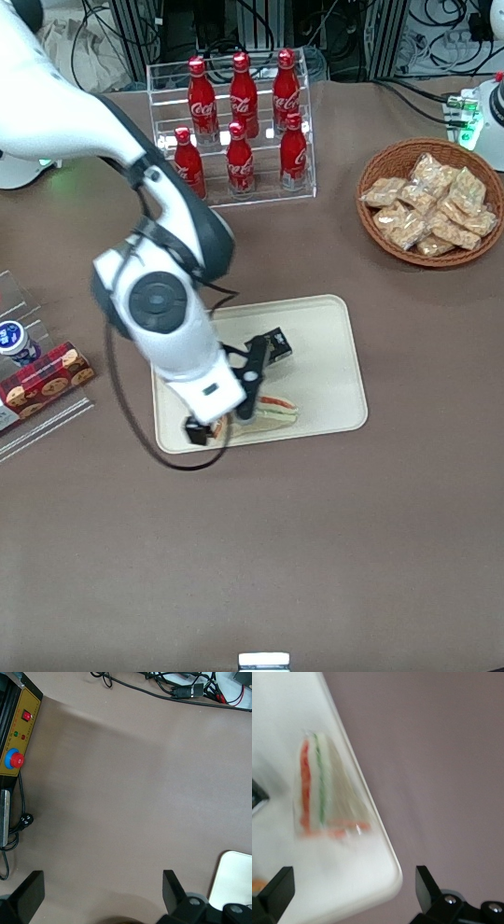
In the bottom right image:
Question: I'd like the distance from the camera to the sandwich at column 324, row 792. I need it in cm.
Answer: About 23.8 cm from the camera.

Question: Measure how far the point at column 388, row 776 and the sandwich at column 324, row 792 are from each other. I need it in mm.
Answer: Around 103 mm.

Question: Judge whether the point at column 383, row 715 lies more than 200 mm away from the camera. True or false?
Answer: true

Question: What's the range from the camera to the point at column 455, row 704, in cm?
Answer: Depth: 30.6 cm.

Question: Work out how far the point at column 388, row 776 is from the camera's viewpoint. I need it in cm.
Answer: Depth: 30.3 cm.

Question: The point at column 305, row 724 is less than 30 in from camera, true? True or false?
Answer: true

